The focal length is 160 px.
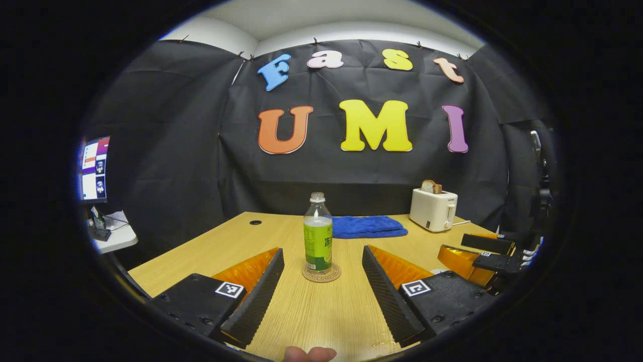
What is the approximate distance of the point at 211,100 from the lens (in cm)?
68.4

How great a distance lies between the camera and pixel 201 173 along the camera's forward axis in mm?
687

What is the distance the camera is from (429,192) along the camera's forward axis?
52.1 centimetres

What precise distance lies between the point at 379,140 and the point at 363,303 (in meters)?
0.703

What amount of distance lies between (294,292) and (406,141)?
2.579 feet

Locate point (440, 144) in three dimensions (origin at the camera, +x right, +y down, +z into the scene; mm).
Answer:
(606, -235, 633)

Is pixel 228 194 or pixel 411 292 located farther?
pixel 228 194

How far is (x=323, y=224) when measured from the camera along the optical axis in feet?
0.921

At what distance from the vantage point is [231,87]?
0.772 metres

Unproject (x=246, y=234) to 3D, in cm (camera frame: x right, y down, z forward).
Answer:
(-26.7, 20.0, 49.4)

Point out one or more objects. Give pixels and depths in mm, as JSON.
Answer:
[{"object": "coaster", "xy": [321, 273], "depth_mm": 295}]

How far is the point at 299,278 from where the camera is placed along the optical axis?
28.5cm

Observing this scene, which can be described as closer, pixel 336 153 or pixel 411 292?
pixel 411 292

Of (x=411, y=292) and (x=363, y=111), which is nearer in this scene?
(x=411, y=292)

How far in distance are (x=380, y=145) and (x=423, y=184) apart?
280mm

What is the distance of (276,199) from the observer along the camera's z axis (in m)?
0.767

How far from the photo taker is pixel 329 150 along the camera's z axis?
717 millimetres

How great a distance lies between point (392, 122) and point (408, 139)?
11.6 cm
